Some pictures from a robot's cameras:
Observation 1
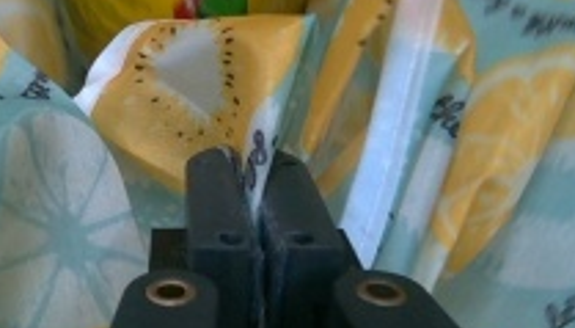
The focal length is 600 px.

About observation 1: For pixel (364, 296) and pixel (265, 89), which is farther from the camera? Pixel (265, 89)
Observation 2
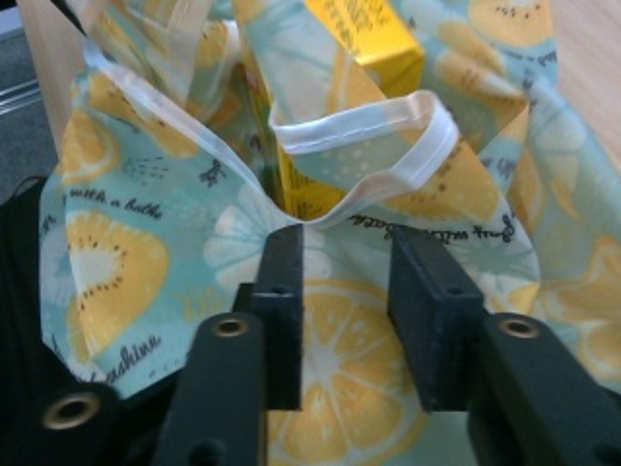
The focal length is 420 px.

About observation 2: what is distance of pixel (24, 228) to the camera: 0.281 m
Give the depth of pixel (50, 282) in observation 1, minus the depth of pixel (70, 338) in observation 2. -0.035 m
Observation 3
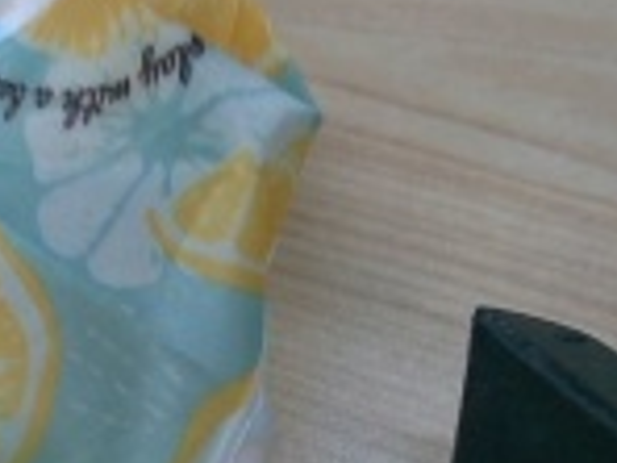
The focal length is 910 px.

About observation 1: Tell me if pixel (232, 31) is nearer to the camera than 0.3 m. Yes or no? Yes
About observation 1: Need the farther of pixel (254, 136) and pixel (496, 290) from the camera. Pixel (496, 290)
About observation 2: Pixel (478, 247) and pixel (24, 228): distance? 0.288 m
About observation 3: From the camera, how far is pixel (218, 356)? 0.111 m
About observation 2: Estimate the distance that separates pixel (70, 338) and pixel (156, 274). 0.040 m
